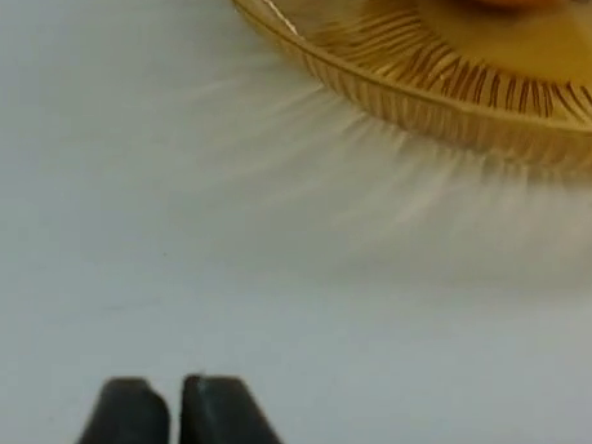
Seen from the camera, the surface at 343,382 lies at a depth of 0.28m.
The distance separating the surface at 343,382 and the surface at 266,307 is roughly 0.03m.
Along the camera's viewing axis, the surface at 281,345 is 0.29m out.
The surface at 32,405 has a depth from the camera of 0.27m.
The estimated depth of the surface at 582,80 from the camera is 0.37m.
Along the camera's viewing axis, the surface at 520,356 is 0.29m out.
The surface at 266,307 has a depth from the camera of 0.30m.
